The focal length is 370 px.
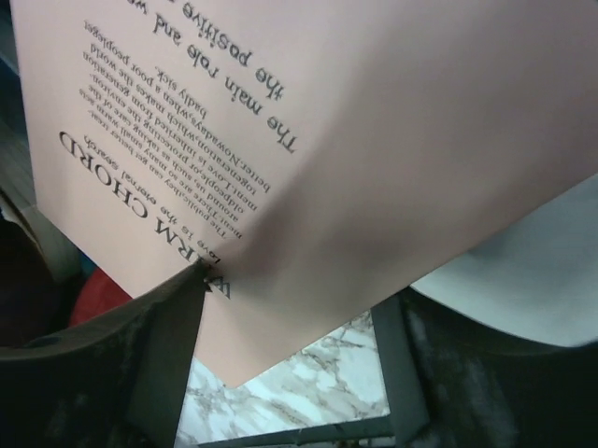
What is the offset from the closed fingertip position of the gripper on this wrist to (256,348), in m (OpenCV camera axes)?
(-0.014, 0.035, 0.014)

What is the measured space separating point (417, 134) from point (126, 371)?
8.5 centimetres

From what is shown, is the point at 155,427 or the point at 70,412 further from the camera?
the point at 155,427

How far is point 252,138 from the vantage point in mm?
103

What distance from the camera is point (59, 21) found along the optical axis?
11.5 centimetres

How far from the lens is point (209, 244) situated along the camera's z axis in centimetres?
14.0

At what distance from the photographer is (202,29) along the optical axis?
92mm

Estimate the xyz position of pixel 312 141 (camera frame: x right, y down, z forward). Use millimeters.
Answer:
(3, -22, 94)

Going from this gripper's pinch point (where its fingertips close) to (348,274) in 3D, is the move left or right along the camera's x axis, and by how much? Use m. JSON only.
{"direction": "right", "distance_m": 0.021}

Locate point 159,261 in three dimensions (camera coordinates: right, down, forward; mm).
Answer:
(-65, 16, 166)

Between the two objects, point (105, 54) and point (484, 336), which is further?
point (105, 54)

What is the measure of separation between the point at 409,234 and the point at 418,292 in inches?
0.97

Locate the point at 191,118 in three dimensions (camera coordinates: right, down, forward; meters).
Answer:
(-0.033, -0.032, 0.110)

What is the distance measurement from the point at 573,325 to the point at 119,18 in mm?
177

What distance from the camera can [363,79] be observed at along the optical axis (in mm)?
81

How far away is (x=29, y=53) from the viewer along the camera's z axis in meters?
0.130

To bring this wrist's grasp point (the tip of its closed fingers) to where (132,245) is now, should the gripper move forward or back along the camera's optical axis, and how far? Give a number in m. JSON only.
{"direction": "forward", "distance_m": 0.022}

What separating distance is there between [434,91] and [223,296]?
0.114 m

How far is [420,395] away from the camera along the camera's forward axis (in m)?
0.089

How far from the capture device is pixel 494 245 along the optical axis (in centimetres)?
13.0

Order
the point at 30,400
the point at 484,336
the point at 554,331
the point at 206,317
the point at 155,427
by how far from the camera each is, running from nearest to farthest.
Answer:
the point at 30,400 < the point at 484,336 < the point at 155,427 < the point at 554,331 < the point at 206,317

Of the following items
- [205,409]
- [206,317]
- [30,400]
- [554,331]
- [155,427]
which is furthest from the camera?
[205,409]

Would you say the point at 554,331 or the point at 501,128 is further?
the point at 554,331

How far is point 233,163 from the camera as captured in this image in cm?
11.1

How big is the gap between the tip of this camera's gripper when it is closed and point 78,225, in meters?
0.120

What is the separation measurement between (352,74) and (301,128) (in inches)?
0.76

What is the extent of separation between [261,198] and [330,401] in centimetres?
20.4
